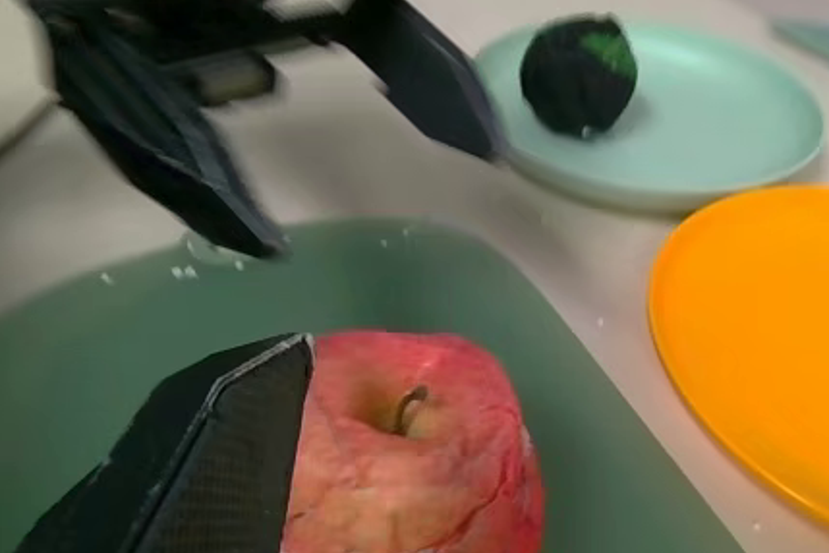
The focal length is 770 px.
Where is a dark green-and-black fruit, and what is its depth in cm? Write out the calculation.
Pixel: (578, 74)
Endpoints: (577, 16), (577, 138)
Size in the image = 138 − 16 = 122 px
Physical size ≈ 6.1 cm
Distance from the camera = focal length × physical size ÷ size in the image = 770 × 6.1 ÷ 122 = 38.5 cm
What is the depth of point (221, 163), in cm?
16.6
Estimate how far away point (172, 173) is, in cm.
16.6
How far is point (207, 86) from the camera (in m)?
0.21
